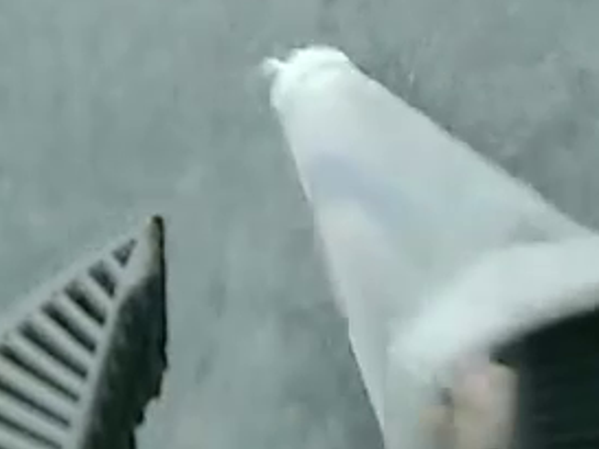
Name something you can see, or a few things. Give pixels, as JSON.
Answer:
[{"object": "pouch", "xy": [389, 198]}]

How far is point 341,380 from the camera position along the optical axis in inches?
12.08

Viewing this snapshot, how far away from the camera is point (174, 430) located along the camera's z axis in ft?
0.984

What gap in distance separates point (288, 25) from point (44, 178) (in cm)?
10.4

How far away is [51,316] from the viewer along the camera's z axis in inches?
4.31

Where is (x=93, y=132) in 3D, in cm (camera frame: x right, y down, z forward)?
(-7.2, -3.2, 34.0)

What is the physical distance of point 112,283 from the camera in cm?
11.7

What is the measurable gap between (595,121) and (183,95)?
14.5cm

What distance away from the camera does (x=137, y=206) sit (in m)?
0.329

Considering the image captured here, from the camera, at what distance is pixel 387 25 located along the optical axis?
360 mm

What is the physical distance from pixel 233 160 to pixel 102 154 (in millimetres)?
45

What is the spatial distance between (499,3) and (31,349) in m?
0.297

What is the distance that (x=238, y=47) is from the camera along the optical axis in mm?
355

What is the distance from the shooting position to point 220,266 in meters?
0.321

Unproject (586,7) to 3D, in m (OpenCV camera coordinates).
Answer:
(0.107, -0.081, 0.364)
